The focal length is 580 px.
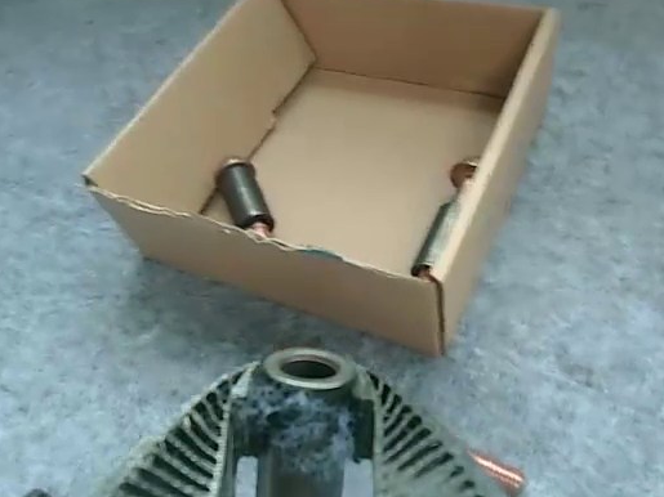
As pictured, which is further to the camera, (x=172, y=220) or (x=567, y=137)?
(x=567, y=137)

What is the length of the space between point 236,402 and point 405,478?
3.5 cm

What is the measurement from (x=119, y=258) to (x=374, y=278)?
0.145 meters

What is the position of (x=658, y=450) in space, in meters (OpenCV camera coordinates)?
(0.104, 0.064, 0.182)

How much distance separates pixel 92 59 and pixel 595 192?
1.064ft

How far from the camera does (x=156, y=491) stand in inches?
3.37

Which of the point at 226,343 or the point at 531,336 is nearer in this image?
the point at 531,336

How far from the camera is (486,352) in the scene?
0.214 meters

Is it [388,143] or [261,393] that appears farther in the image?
[388,143]

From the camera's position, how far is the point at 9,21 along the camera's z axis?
17.78 inches

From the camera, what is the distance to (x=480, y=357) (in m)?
0.213

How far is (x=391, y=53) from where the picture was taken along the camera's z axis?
305mm

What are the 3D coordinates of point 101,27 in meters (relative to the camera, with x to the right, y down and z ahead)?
(-0.162, -0.155, 0.419)

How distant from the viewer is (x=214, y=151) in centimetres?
28.3

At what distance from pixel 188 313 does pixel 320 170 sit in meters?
0.094

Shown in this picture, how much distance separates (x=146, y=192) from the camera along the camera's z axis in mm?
257

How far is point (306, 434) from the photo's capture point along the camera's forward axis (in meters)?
0.103
